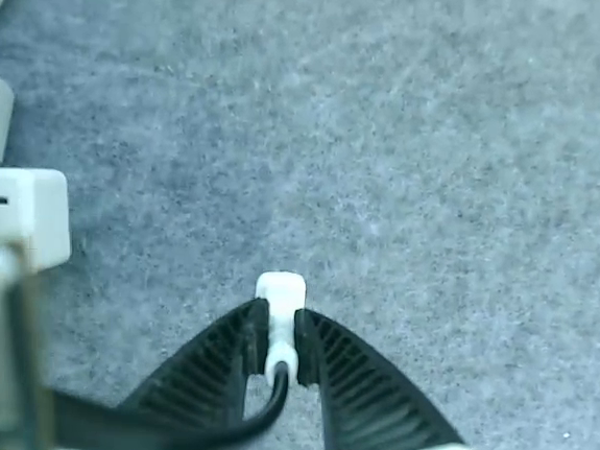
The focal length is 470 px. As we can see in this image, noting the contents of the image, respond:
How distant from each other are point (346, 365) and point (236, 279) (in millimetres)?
72

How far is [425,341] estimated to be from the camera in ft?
0.554

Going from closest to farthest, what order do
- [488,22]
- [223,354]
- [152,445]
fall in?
[152,445] → [223,354] → [488,22]

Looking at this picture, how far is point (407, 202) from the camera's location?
0.165m

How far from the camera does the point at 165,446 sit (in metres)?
0.080

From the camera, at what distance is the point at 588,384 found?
0.169m

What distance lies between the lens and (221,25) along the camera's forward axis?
165mm

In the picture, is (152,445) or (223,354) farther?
(223,354)

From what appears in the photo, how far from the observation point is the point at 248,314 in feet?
0.406

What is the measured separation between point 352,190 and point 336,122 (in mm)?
24

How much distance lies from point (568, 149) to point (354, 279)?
89 millimetres

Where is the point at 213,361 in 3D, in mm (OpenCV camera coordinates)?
(-19, 30, 103)

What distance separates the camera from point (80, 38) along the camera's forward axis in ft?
0.543

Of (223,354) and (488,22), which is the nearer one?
(223,354)

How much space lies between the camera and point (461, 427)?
17.0 cm

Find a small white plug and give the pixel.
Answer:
(281, 291)

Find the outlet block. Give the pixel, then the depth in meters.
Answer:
[19,216], 0.130 meters

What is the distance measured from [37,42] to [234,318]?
4.81 inches

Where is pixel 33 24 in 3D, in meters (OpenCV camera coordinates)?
(-0.091, -0.069, 0.166)
